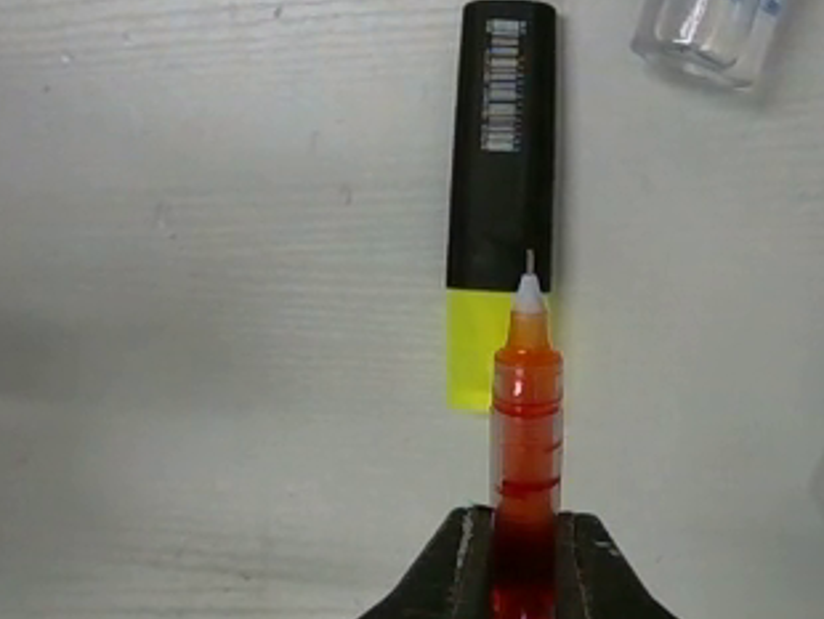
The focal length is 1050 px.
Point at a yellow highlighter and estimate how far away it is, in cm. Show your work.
Pixel: (506, 99)
Edge pixels: (449, 203), (550, 208)
Apparent size = √((550 − 449)² + (208 − 203)²) = 101 px
Real size ≈ 2.6 cm
Depth = focal length × real size / apparent size = 1050 × 2.6 / 101 = 27.0 cm
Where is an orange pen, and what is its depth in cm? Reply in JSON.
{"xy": [527, 365], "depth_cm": 13.6}
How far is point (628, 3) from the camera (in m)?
0.27
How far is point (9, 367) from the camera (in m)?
0.30
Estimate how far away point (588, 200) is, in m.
0.28
